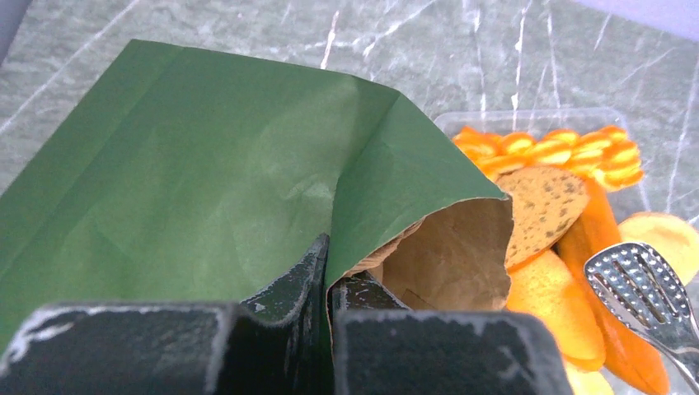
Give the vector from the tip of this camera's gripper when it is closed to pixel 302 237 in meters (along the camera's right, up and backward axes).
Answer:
(-0.020, -0.004, -0.057)

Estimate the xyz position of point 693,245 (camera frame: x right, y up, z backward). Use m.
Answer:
(0.322, -0.043, -0.328)

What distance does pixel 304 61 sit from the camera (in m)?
0.372

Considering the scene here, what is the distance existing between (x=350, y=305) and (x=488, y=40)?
435 mm

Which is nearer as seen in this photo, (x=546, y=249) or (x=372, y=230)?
(x=372, y=230)

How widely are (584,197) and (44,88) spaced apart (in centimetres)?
49.7

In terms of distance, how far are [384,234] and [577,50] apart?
482 millimetres

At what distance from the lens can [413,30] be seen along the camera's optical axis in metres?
0.403

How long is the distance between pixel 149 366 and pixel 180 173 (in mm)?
232

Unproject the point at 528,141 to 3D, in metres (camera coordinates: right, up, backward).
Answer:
(0.187, 0.060, -0.367)

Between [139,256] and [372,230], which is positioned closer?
[372,230]

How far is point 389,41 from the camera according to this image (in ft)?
1.294

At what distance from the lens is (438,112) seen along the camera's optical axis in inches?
15.29

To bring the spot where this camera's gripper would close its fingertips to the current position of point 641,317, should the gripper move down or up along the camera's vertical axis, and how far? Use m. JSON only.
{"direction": "down", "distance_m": 0.062}

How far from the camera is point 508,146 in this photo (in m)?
0.362

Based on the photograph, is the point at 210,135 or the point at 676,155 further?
the point at 676,155

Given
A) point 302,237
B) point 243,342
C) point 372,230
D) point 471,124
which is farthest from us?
point 471,124

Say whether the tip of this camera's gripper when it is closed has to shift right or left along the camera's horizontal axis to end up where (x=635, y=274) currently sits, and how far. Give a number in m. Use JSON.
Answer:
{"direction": "right", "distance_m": 0.205}

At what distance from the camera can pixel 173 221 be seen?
0.756ft

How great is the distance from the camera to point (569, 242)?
1.098 feet

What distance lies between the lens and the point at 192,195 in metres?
0.234

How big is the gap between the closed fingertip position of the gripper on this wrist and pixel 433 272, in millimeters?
45

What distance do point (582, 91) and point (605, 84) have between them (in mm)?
38

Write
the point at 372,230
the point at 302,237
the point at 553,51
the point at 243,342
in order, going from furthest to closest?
the point at 553,51
the point at 302,237
the point at 372,230
the point at 243,342

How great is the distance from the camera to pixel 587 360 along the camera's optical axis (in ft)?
0.977

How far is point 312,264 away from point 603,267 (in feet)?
0.799

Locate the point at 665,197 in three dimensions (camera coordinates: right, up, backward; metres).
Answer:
(0.381, 0.002, -0.422)
